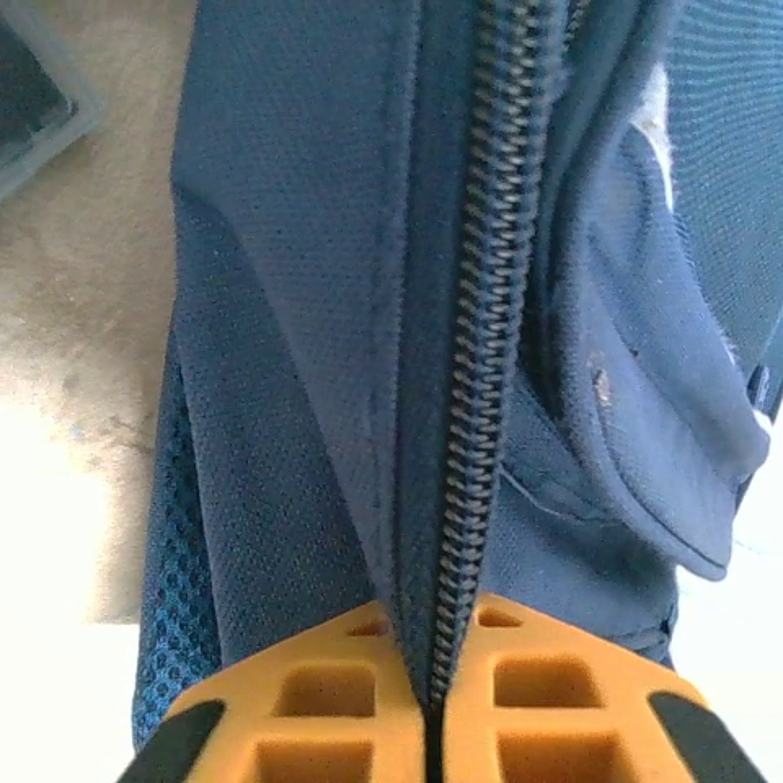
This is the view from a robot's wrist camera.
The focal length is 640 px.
Input: Are my fingertips within 0.086 m of the navy bag seen at (493, 297)?
Output: yes
